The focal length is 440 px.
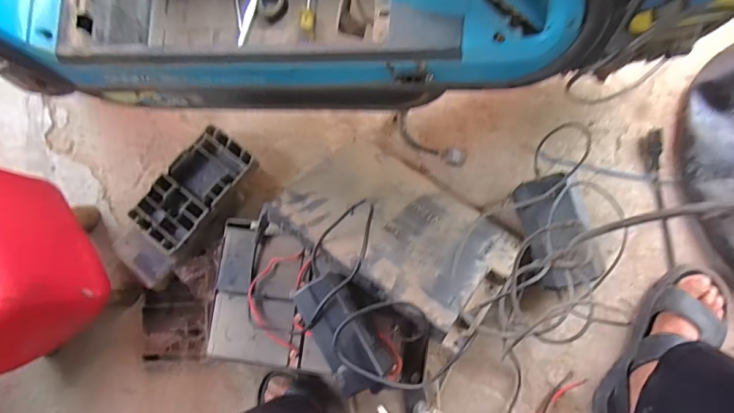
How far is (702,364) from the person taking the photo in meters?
0.48

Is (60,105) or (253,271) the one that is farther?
(60,105)

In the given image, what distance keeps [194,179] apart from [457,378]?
567 mm

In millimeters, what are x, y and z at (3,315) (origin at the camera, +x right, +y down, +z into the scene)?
(-465, 143, 613)

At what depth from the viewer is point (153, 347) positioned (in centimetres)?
82.4

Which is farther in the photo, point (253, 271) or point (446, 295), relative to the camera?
point (253, 271)

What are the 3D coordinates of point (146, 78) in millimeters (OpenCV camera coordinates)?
(-280, -163, 615)

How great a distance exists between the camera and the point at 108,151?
3.013 ft

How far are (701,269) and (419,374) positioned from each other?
0.46 meters

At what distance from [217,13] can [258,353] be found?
52.4 centimetres

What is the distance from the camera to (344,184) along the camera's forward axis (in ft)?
2.33

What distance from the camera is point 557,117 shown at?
739 mm

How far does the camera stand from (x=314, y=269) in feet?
2.17

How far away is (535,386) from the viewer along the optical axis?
67.0 cm

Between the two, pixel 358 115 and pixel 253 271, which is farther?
pixel 358 115

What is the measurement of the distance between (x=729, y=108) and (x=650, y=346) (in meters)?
0.41

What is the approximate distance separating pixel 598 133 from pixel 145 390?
0.91 m

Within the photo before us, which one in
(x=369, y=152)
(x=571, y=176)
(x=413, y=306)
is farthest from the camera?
(x=369, y=152)

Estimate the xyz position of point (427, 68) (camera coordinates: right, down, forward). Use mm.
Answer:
(71, -153, 506)

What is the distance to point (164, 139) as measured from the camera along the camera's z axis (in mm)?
914

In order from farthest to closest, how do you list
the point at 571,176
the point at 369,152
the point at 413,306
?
the point at 369,152 → the point at 571,176 → the point at 413,306

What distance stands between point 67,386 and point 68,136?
0.47 metres

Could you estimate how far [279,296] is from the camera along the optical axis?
68.5 centimetres
